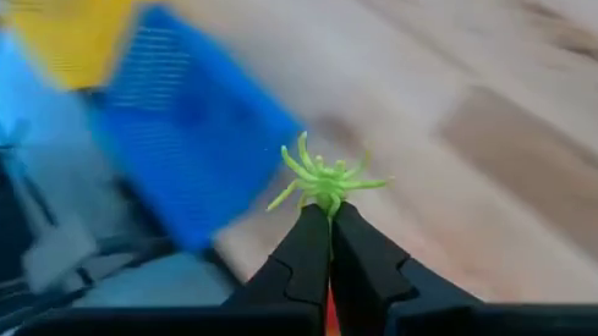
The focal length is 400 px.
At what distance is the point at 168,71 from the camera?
0.332 metres

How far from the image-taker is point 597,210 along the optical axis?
20.2cm

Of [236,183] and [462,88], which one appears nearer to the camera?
[462,88]

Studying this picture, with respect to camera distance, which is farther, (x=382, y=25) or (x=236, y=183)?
(x=236, y=183)

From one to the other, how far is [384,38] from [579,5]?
10.2 cm

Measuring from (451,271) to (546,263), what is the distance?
0.050 meters

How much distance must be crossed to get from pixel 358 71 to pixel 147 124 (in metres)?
0.195

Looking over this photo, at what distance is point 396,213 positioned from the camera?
0.257m

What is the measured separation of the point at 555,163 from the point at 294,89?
169 mm

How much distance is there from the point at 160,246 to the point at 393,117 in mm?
202

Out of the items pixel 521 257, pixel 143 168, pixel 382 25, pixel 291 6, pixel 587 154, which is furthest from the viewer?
pixel 143 168

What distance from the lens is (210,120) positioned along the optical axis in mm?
330

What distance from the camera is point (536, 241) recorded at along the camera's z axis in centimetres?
21.8

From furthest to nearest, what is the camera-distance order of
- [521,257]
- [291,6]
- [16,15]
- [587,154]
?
[16,15], [291,6], [521,257], [587,154]

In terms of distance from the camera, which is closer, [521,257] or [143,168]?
[521,257]

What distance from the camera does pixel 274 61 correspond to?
0.968 ft

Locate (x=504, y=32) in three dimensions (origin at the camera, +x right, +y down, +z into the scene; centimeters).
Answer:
(11.3, -7.5, 21.5)

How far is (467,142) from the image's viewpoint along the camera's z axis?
0.757 feet

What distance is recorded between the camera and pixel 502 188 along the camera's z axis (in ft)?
0.735

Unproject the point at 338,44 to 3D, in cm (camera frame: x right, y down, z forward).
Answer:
(2.7, -8.4, 26.7)

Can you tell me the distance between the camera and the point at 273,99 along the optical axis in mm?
289

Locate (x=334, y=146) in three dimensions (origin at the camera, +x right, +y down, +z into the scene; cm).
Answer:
(2.5, -1.6, 27.6)
